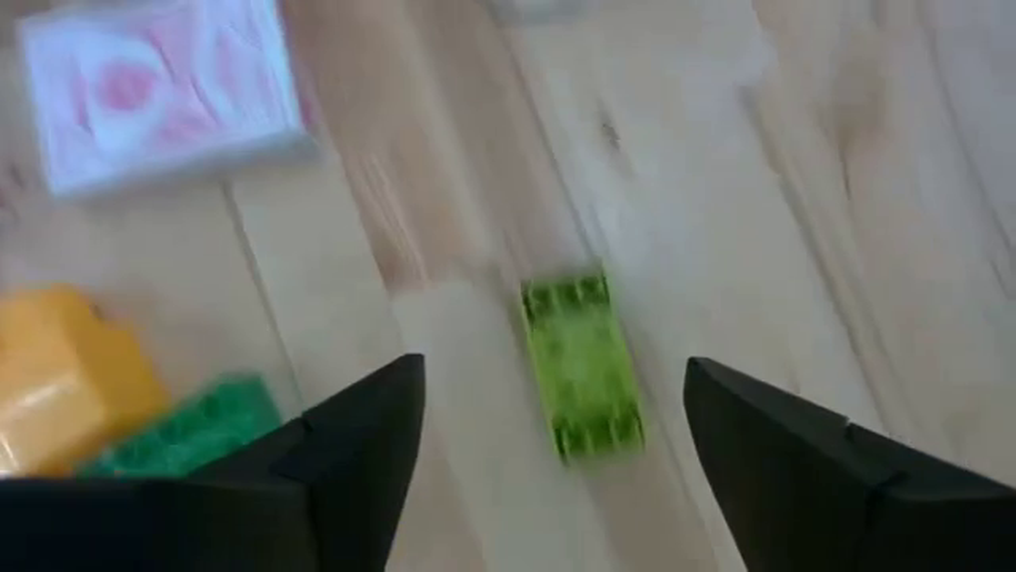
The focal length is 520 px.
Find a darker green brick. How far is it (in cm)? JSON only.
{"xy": [183, 429], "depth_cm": 17.3}
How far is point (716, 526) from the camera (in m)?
0.19
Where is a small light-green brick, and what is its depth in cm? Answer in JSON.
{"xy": [583, 369], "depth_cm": 18.1}
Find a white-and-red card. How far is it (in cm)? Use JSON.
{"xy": [161, 86], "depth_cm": 18.7}
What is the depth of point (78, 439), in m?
0.16
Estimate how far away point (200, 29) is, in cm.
18.8
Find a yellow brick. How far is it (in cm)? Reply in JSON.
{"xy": [64, 374], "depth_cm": 16.5}
